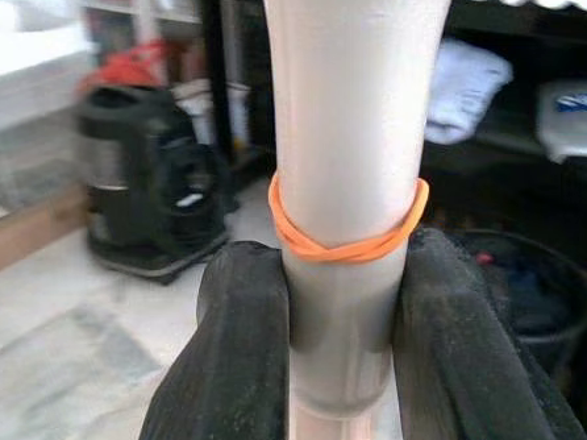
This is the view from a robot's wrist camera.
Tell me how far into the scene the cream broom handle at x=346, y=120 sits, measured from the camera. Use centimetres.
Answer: 6.6 cm
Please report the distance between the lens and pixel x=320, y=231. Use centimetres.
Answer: 7.4 cm
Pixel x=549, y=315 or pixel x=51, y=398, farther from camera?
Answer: Pixel x=51, y=398
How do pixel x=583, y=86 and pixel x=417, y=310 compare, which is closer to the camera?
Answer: Pixel x=417, y=310
